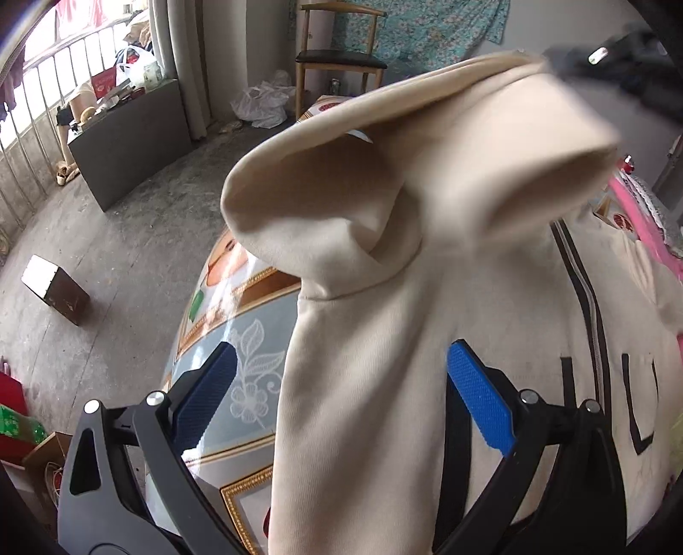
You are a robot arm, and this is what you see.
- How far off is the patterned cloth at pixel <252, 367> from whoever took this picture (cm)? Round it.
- 13 cm
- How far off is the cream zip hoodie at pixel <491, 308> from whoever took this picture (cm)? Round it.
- 16 cm
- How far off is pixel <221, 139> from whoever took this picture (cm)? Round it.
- 112 cm
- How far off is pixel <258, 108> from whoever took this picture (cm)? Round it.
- 115 cm
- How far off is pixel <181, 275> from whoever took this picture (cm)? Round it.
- 69 cm
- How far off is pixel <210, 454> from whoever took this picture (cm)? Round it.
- 10 cm
